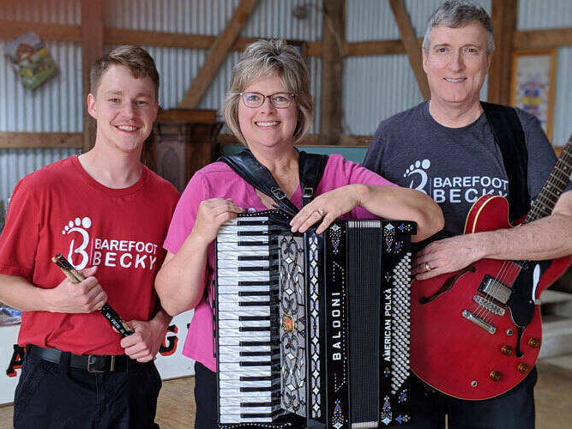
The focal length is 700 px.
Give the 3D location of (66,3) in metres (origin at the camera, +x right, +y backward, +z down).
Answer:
(-3.07, -9.73, -2.94)

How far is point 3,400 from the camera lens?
451 cm

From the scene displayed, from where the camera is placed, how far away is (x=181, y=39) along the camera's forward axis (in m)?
10.8

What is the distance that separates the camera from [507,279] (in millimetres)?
2387

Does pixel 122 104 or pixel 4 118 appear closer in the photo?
pixel 122 104

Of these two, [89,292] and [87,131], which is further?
[87,131]

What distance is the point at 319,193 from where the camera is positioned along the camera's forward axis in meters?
2.20

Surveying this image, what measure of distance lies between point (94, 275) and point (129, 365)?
12.3 inches

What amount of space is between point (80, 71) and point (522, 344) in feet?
29.1

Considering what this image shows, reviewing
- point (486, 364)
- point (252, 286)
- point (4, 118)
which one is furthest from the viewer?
point (4, 118)

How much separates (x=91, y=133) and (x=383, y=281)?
28.5 feet

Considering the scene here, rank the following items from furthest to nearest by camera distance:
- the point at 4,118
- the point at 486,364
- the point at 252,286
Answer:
the point at 4,118 > the point at 486,364 > the point at 252,286

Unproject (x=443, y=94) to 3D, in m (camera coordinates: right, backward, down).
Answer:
(0.54, -2.40, -0.41)

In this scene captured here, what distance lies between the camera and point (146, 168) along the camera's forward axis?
7.96 ft

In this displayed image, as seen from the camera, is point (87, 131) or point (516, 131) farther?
point (87, 131)

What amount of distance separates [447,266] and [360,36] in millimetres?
9787

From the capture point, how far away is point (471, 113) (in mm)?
2459

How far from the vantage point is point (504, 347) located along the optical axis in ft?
7.79

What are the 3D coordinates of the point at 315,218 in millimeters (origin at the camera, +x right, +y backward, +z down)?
(82, -1957, 11)

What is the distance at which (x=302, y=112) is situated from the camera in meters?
2.20

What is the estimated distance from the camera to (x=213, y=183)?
210 cm

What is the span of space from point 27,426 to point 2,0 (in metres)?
8.45

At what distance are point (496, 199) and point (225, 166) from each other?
2.97ft
